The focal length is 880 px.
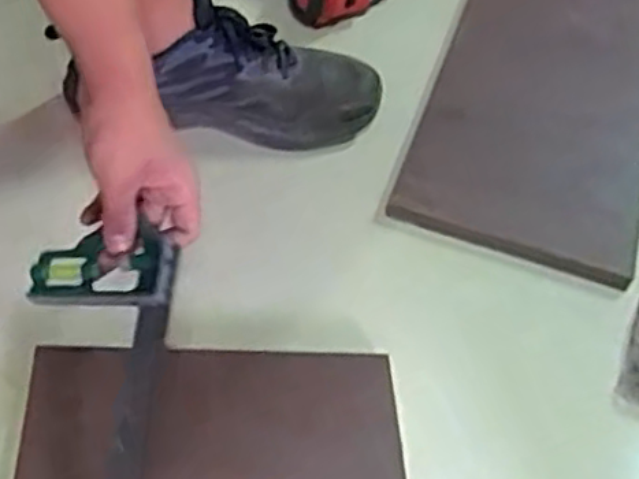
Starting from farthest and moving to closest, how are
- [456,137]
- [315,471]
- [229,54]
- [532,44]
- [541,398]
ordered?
[532,44], [456,137], [229,54], [541,398], [315,471]

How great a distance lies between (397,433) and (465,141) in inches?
12.66

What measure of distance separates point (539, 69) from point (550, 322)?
0.317m

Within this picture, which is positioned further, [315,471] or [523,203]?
[523,203]

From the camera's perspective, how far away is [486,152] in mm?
838

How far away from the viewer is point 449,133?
85.2cm

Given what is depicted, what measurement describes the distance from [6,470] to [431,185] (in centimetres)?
42.7

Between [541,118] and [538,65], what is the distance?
89 millimetres

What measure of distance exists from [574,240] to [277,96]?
0.925ft

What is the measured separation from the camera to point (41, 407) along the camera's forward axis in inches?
23.59

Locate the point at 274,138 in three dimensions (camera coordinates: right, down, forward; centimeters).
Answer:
(-4.2, -9.2, 80.7)

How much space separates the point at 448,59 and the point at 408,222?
0.799 ft

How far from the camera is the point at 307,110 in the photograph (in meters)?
0.799

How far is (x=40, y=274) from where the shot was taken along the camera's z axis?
23.92 inches

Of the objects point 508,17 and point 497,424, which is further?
point 508,17

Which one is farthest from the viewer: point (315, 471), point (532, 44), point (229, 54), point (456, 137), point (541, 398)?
point (532, 44)

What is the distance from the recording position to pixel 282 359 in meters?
0.647

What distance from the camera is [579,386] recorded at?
0.697 metres

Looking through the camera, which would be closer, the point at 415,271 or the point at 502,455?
the point at 502,455

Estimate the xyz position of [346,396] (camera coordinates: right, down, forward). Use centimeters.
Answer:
(1.8, 11.1, 63.5)

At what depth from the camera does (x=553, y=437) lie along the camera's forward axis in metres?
0.668

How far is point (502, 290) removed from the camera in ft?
2.416

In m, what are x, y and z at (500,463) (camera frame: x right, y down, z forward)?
(0.124, 0.157, 0.647)
